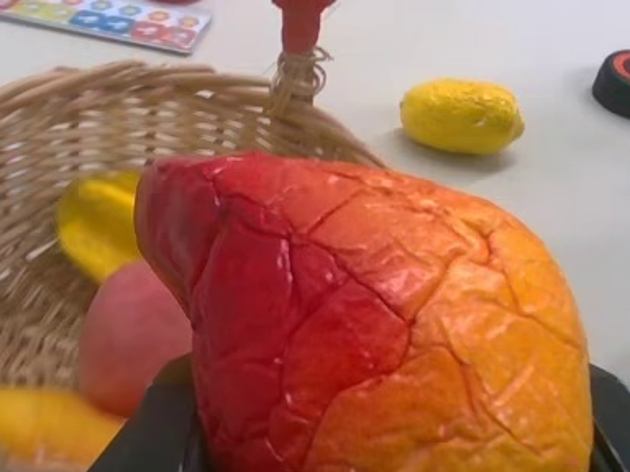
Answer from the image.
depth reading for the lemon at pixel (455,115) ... 40 centimeters.
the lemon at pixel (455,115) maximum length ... 7 centimeters.
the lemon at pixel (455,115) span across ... 4 centimeters.
